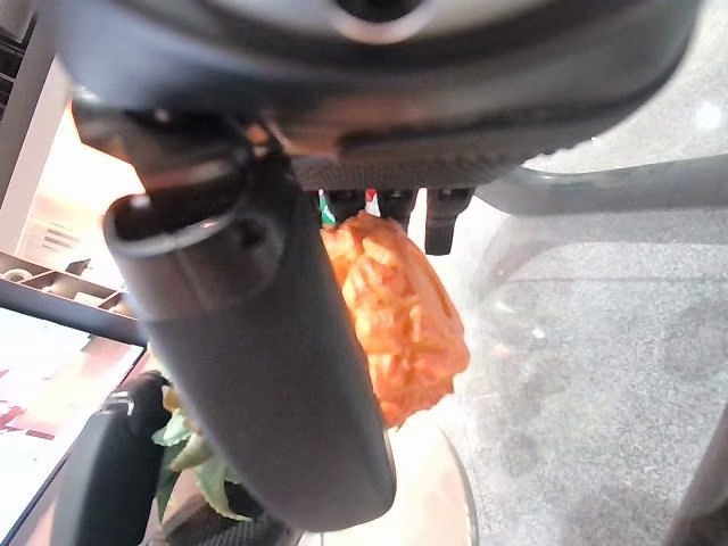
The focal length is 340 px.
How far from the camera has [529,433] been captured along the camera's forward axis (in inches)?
21.58

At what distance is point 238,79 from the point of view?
42 millimetres

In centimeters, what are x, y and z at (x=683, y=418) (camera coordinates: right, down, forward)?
(36.9, 15.2, 39.6)

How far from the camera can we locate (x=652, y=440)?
41.3 cm

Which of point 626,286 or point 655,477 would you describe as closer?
point 655,477

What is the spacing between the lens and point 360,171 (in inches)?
2.44

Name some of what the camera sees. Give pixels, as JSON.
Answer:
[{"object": "plate", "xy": [437, 501]}, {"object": "pineapple", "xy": [393, 313]}]

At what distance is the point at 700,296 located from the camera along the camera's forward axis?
42.0 centimetres

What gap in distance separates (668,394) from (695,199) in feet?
0.85

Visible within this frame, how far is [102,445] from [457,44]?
7.94 inches

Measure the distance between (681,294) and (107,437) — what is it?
0.59 meters

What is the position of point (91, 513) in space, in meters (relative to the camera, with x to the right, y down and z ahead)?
(-0.116, 0.097, 0.146)

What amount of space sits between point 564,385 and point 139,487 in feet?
1.82

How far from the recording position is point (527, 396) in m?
0.58

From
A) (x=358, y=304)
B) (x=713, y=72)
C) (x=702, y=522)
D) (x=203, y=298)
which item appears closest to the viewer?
(x=203, y=298)

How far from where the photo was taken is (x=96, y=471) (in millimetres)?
152

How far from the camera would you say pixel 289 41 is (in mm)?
39

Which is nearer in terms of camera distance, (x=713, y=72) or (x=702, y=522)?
(x=702, y=522)
